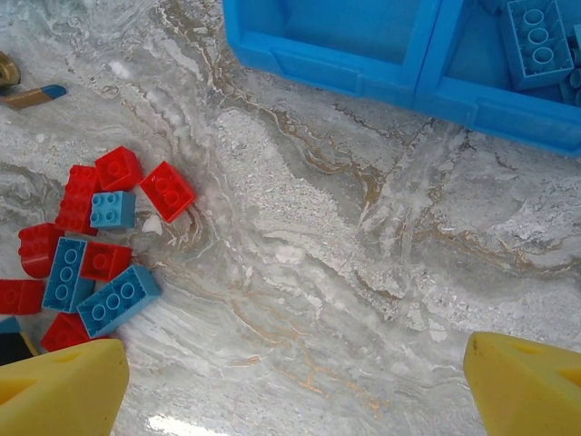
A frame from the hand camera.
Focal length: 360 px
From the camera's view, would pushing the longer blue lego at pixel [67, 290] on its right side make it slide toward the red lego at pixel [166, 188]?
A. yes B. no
B. no

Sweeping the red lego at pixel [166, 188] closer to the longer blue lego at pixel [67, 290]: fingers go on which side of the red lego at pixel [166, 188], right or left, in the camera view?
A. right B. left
A. right

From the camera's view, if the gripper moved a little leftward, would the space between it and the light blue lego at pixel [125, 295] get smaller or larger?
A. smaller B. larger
A. smaller

